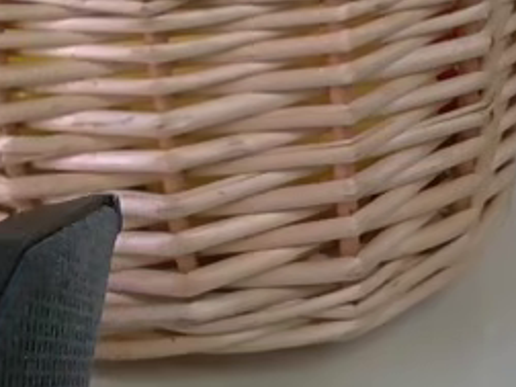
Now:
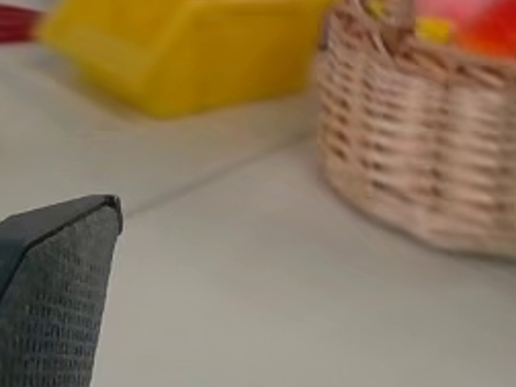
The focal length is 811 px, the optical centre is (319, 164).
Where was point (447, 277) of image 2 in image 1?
hidden
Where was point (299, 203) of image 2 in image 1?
out of view
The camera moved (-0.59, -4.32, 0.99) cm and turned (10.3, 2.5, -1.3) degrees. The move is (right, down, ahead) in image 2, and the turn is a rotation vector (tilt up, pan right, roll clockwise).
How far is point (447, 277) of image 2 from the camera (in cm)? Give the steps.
Match in image 1: hidden, so can't triangulate
Depth ≈ 37.4 cm
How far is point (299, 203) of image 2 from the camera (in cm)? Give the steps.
Match in image 1: out of view, so can't triangulate
Depth ≈ 42.5 cm
